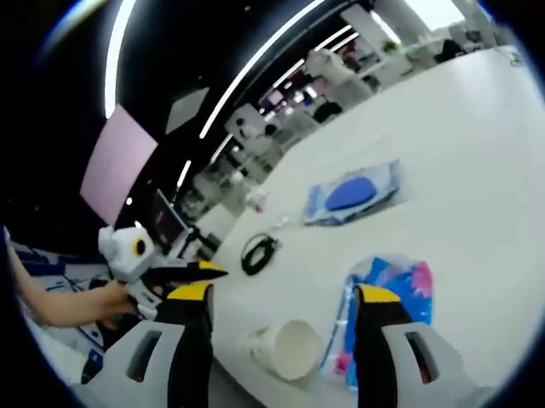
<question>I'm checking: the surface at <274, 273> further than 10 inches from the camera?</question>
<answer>yes</answer>
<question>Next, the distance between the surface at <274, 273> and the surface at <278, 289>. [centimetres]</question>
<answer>~4.6 centimetres</answer>
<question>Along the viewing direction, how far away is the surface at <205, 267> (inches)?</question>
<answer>~10.1 inches</answer>
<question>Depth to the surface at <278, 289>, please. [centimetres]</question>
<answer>~30.1 centimetres</answer>
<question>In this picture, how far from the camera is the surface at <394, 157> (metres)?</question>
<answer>~0.312 metres</answer>
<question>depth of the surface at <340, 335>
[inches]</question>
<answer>~6.2 inches</answer>
